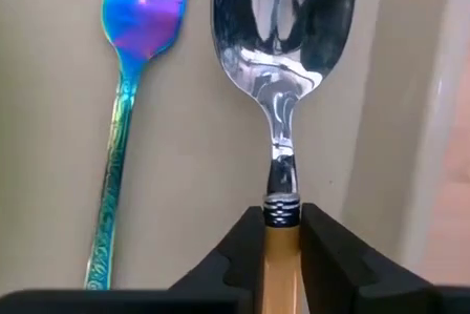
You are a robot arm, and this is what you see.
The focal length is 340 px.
in the frame, does the orange-handled spoon at 284,34 sit left or right of the blue-handled fork at 121,150? Right.
Which way, up or down in the image, would the blue-handled fork at 121,150 have to slide to end up at the orange-handled spoon at 284,34? Up.
